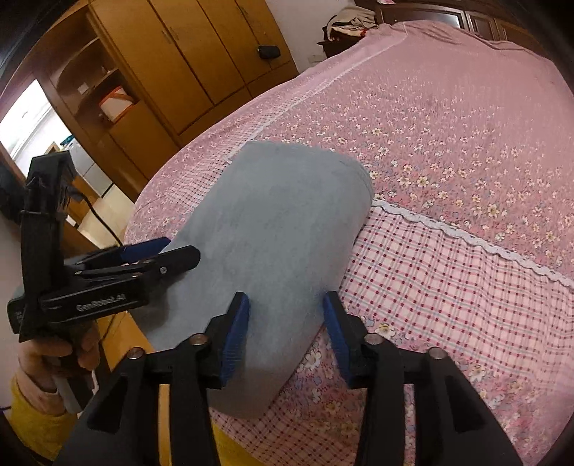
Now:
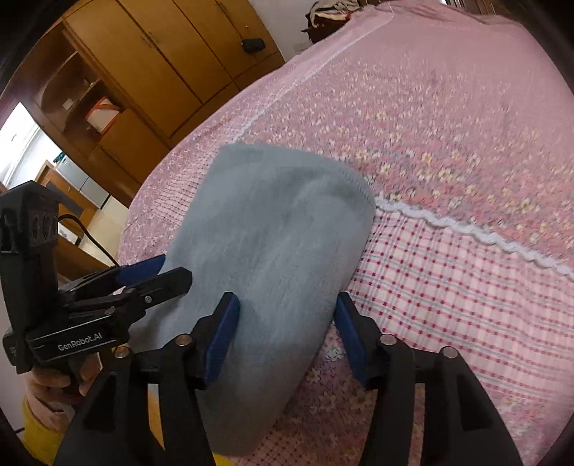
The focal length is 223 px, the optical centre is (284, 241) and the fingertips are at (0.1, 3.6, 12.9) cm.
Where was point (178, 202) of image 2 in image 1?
[191, 191]
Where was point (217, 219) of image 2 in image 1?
[229, 209]
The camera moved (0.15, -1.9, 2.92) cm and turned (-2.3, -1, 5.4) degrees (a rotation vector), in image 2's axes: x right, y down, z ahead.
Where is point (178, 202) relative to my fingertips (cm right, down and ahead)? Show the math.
In image 1: (191, 191)
Lens distortion: too large to triangulate
Depth by eye ≈ 22.9 cm
Right of the camera ≈ -12.0 cm
Down from the camera ≈ -4.4 cm
Offset = (right, down, depth) − fingertips = (-12.0, -4.4, 22.9) − (0.1, 3.6, 12.9) = (-12.1, -8.0, 10.0) cm
Between the fingers? no
